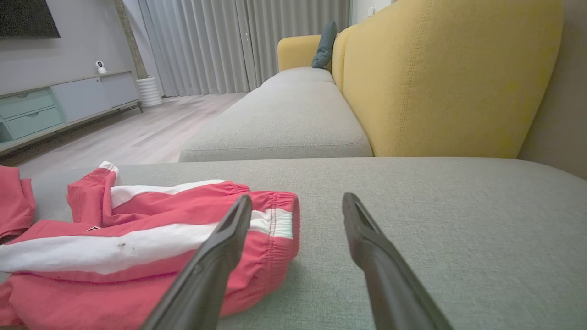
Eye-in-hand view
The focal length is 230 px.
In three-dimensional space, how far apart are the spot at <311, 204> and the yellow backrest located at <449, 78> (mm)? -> 396 millimeters
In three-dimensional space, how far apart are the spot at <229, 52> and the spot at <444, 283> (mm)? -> 3998 millimeters
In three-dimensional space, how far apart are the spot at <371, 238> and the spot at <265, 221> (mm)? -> 101 millimeters
